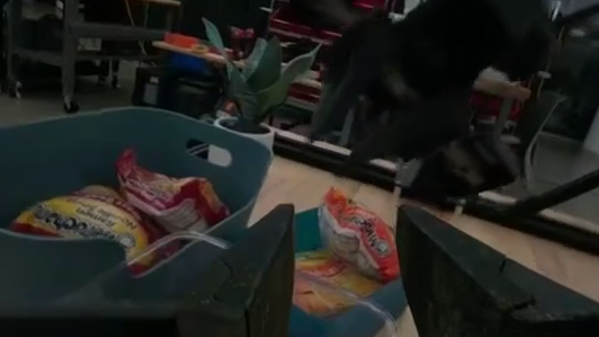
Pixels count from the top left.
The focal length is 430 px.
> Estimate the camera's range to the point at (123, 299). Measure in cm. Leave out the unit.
28.2
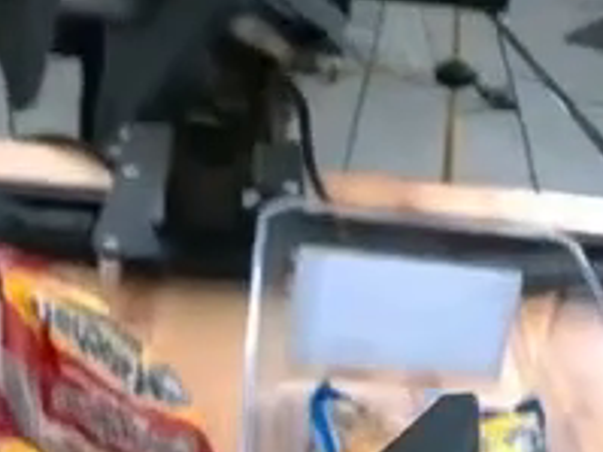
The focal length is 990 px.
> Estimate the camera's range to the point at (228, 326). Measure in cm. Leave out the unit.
56.6
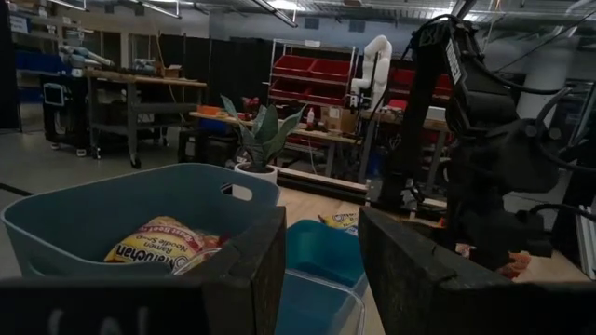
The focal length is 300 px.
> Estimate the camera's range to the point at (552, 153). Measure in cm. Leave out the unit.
30.4
